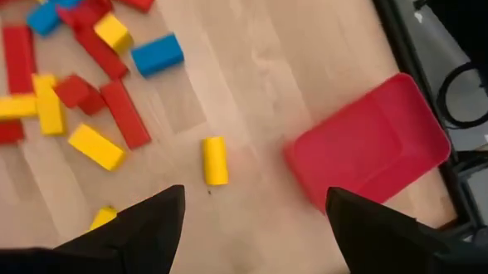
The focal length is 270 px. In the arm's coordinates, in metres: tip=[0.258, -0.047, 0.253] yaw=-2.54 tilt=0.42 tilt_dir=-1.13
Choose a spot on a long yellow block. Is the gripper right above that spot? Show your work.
Long yellow block: pixel (15, 106)
Going straight down, the gripper lands at: (228, 172)
Error right in the picture ≈ -0.266 m
Error up in the picture ≈ 0.081 m
Picture right, in the arm's axes = (cos(yaw), sin(yaw)) = (cos(-2.54), sin(-2.54)) = (-0.824, -0.566)
Picture up, in the arm's axes = (-sin(yaw), cos(yaw)) = (0.566, -0.824)
Move = error right × picture right + error up × picture up = -0.266 × (-0.824, -0.566) + 0.081 × (0.566, -0.824) = (0.265, 0.084) m
Target = tip + move = (0.258, -0.047) + (0.265, 0.084) = (0.523, 0.037) m
Length of the move = √(0.265² + 0.084²) = 0.278 m
Lined up (within 0.02 m)? 0.278 ≥ 0.02, so no
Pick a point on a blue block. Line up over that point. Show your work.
Blue block: pixel (158, 55)
Going straight down, the gripper lands at: (228, 172)
Error right in the picture ≈ -0.091 m
Error up in the picture ≈ 0.147 m
Picture right, in the arm's axes = (cos(yaw), sin(yaw)) = (cos(-2.54), sin(-2.54)) = (-0.824, -0.566)
Picture up, in the arm's axes = (-sin(yaw), cos(yaw)) = (0.566, -0.824)
Move = error right × picture right + error up × picture up = -0.091 × (-0.824, -0.566) + 0.147 × (0.566, -0.824) = (0.158, -0.070) m
Target = tip + move = (0.258, -0.047) + (0.158, -0.070) = (0.416, -0.117) m
Length of the move = √(0.158² + (-0.070)²) = 0.173 m
Lined up before moving (within 0.02 m)? 0.173 ≥ 0.02, so no
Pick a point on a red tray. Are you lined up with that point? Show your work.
Red tray: pixel (378, 144)
Going straight down, the gripper lands at: (228, 172)
Error right in the picture ≈ 0.222 m
Error up in the picture ≈ 0.041 m
Picture right, in the arm's axes = (cos(yaw), sin(yaw)) = (cos(-2.54), sin(-2.54)) = (-0.824, -0.566)
Picture up, in the arm's axes = (-sin(yaw), cos(yaw)) = (0.566, -0.824)
Move = error right × picture right + error up × picture up = 0.222 × (-0.824, -0.566) + 0.041 × (0.566, -0.824) = (-0.160, -0.159) m
Target = tip + move = (0.258, -0.047) + (-0.160, -0.159) = (0.098, -0.206) m
Length of the move = √((-0.160)² + (-0.159)²) = 0.226 m
Lined up (within 0.02 m)? 0.226 ≥ 0.02, so no
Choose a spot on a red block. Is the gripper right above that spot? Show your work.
Red block: pixel (117, 98)
Going straight down, the gripper lands at: (228, 172)
Error right in the picture ≈ -0.144 m
Error up in the picture ≈ 0.095 m
Picture right, in the arm's axes = (cos(yaw), sin(yaw)) = (cos(-2.54), sin(-2.54)) = (-0.824, -0.566)
Picture up, in the arm's axes = (-sin(yaw), cos(yaw)) = (0.566, -0.824)
Move = error right × picture right + error up × picture up = -0.144 × (-0.824, -0.566) + 0.095 × (0.566, -0.824) = (0.172, 0.003) m
Target = tip + move = (0.258, -0.047) + (0.172, 0.003) = (0.430, -0.044) m
Length of the move = √(0.172² + 0.003²) = 0.172 m
Lined up (within 0.02 m)? 0.172 ≥ 0.02, so no
